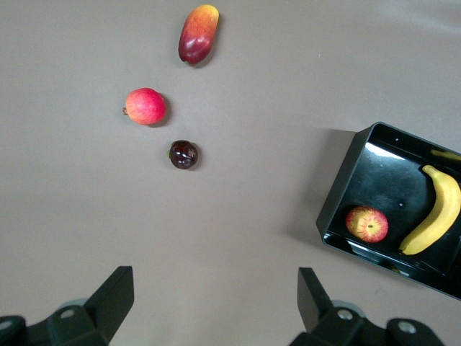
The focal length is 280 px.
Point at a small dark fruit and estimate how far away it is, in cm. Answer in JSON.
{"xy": [183, 154], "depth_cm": 56.8}
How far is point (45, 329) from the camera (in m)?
0.100
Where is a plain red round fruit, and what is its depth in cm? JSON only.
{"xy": [145, 104], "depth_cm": 55.2}
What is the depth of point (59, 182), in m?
0.646
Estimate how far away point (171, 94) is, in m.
0.609
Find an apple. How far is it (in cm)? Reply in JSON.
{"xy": [365, 221], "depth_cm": 53.8}
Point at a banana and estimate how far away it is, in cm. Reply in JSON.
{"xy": [429, 231], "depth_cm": 55.5}
